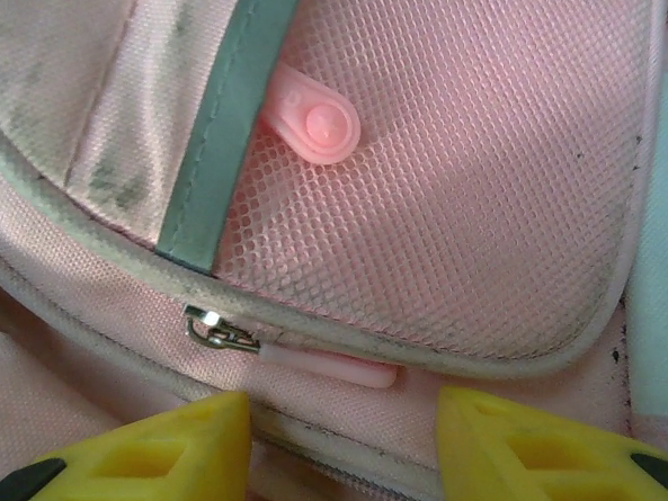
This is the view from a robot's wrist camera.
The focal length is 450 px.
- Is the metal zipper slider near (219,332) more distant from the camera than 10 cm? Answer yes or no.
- no
